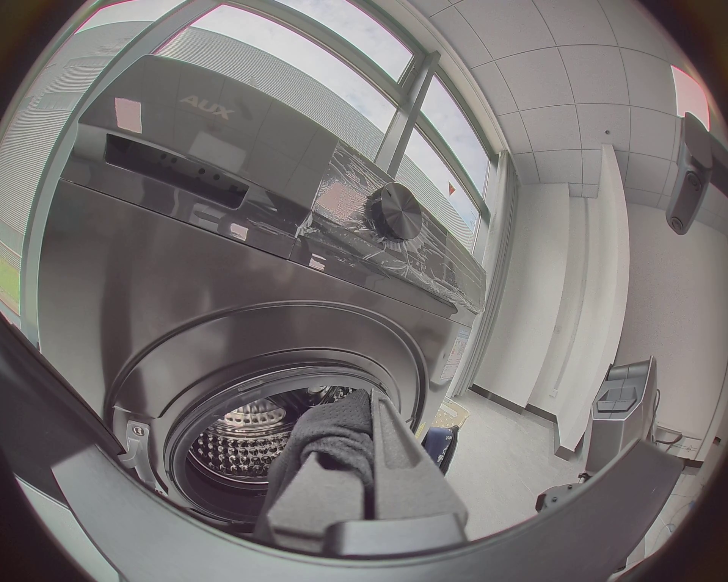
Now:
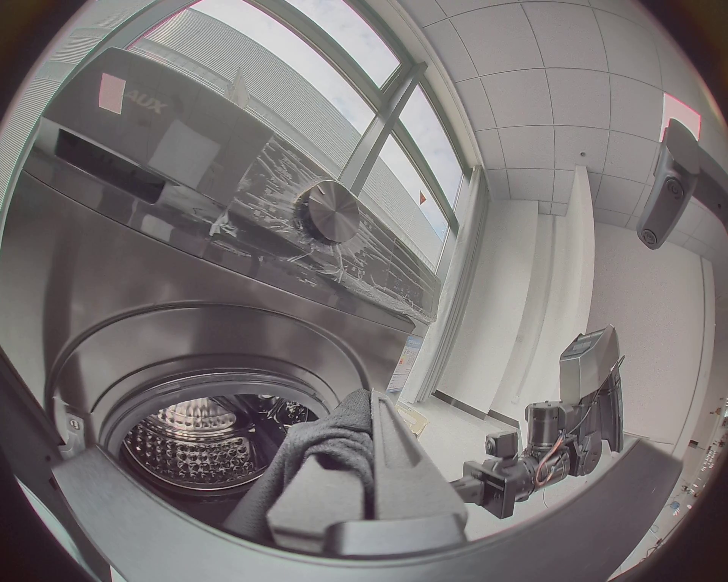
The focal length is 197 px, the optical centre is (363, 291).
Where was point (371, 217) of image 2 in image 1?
[426, 214]
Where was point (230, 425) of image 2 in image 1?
[279, 420]
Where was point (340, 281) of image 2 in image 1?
[406, 276]
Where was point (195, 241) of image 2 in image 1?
[281, 244]
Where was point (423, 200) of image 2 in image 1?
[452, 191]
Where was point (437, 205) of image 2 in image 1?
[466, 194]
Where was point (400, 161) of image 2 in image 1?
[424, 152]
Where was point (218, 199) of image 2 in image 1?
[302, 203]
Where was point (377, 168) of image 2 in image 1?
[403, 161]
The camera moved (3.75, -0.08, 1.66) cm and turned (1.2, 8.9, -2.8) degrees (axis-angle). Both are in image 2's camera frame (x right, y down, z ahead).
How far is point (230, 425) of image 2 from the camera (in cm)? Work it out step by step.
Match in image 1: (279, 420)
Lens distortion: too large to triangulate
Depth ≈ 41.2 cm
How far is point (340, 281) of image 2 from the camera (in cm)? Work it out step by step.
Match in image 1: (406, 276)
Lens distortion: small
Corrected for the turn = (406, 276) rotated by (-1.2, -8.9, 2.8) degrees = (375, 282)
Shift in x = 375 - 340 = 35 px
Pixels from centre = 375 - 363 = 12 px
Depth = (focal length × move right - pixels from centre × move ahead) / shift = (197 × 3.75 - 12 × 1.66) / 35 = (738.75 - 19.92) / 35 = 718.83 / 35 = 20.5 cm
